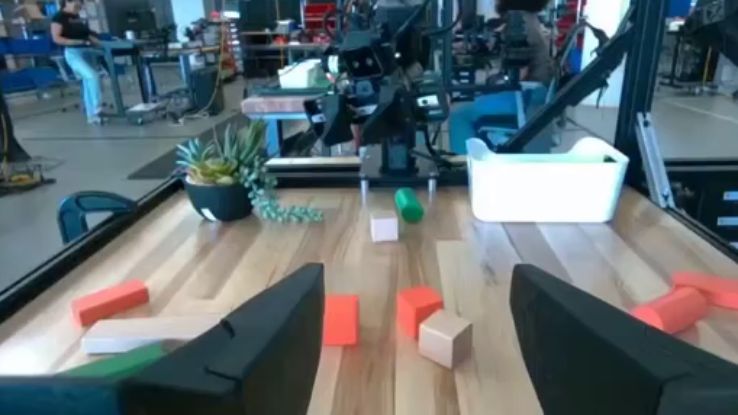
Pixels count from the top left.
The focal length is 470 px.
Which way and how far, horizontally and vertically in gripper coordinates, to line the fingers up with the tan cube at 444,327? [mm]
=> To line the gripper up with the tan cube at 444,327 in its own frame, it should move 35 mm right and 157 mm down.
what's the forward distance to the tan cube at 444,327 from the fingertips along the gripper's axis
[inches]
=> Along the gripper's pointing direction, the tan cube at 444,327 lies ahead of the fingertips by 8.4 in.
